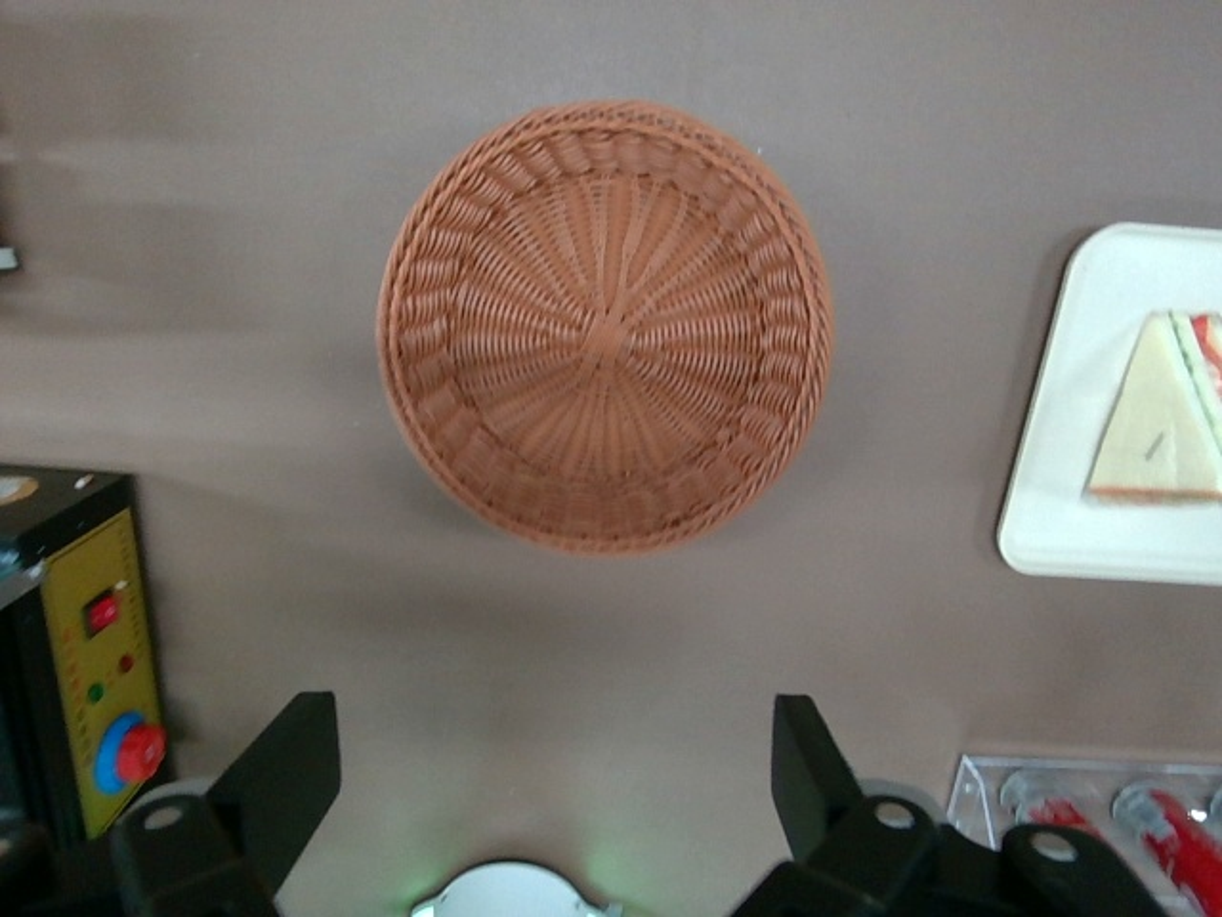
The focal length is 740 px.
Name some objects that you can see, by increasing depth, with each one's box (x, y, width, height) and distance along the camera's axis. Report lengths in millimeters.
- brown wicker basket: [378, 101, 454, 453], 518 mm
- yellow black control box: [0, 466, 170, 380], 520 mm
- white square plate: [999, 224, 223, 361], 521 mm
- sandwich wedge: [1088, 311, 134, 191], 564 mm
- red tube: [1113, 783, 109, 134], 615 mm
- red tube: [1001, 772, 99, 65], 654 mm
- clear plastic tray: [947, 755, 275, 162], 675 mm

